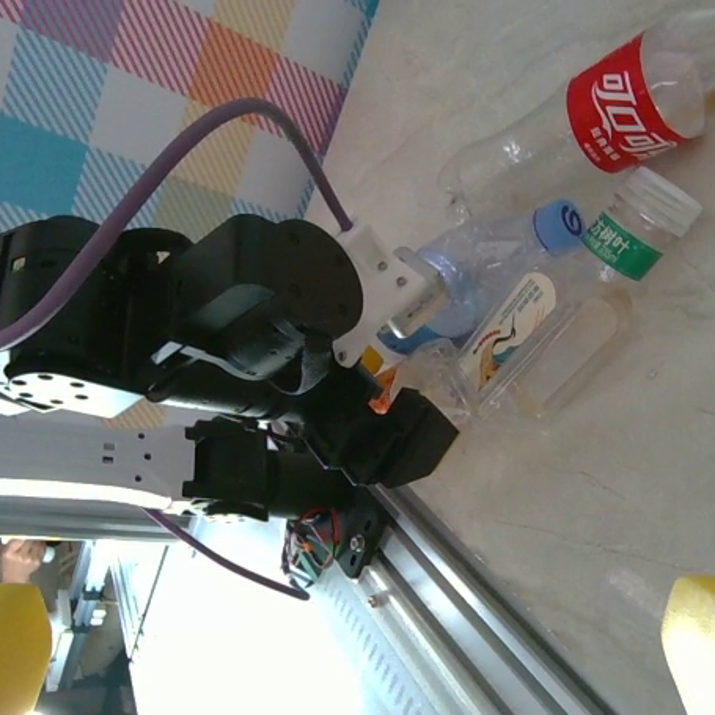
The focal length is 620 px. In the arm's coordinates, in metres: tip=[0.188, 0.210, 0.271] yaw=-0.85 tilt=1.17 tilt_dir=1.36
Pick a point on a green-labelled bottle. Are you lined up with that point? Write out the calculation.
Green-labelled bottle: pixel (619, 236)
Where the gripper would land if lowered straight down: right of the image
Gap right in the image ≈ -0.057 m
Gap up in the image ≈ 0.184 m
Image right, in the arm's axes = (cos(yaw), sin(yaw)) = (cos(-0.85), sin(-0.85)) = (0.660, -0.751)
Image up, in the arm's axes = (-sin(yaw), cos(yaw)) = (0.751, 0.660)
Move = gap right × image right + gap up × image up = -0.057 × (0.660, -0.751) + 0.184 × (0.751, 0.660) = (0.101, 0.164) m
New position = tip + move = (0.188, 0.210) + (0.101, 0.164) = (0.289, 0.374) m
Distance to move = √(0.101² + 0.164²) = 0.193 m
Lined up (within 0.02 m)? 0.193 ≥ 0.02, so no
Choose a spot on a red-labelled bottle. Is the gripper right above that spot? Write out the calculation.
Red-labelled bottle: pixel (630, 102)
Where the gripper would land if lowered straight down: right of the image
Gap right in the image ≈ -0.031 m
Gap up in the image ≈ 0.245 m
Image right, in the arm's axes = (cos(yaw), sin(yaw)) = (cos(-0.85), sin(-0.85)) = (0.660, -0.751)
Image up, in the arm's axes = (-sin(yaw), cos(yaw)) = (0.751, 0.660)
Move = gap right × image right + gap up × image up = -0.031 × (0.660, -0.751) + 0.245 × (0.751, 0.660) = (0.164, 0.185) m
New position = tip + move = (0.188, 0.210) + (0.164, 0.185) = (0.352, 0.395) m
Distance to move = √(0.164² + 0.185²) = 0.247 m
Lined up (within 0.02 m)? 0.247 ≥ 0.02, so no
